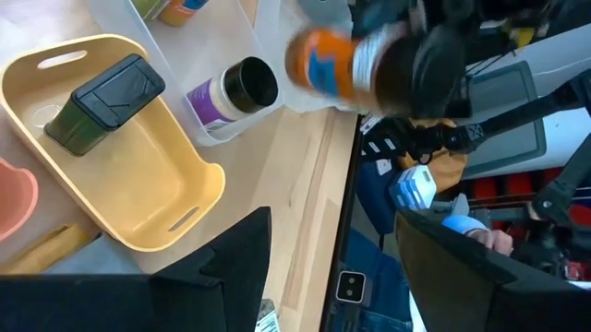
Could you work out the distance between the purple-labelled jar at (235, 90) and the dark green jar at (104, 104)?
0.095m.
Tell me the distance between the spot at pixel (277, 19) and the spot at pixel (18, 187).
0.406m.
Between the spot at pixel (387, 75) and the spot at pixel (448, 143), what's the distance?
0.667m.
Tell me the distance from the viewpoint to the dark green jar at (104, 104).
0.186m.
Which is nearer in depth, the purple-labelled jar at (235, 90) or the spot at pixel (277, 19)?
The purple-labelled jar at (235, 90).
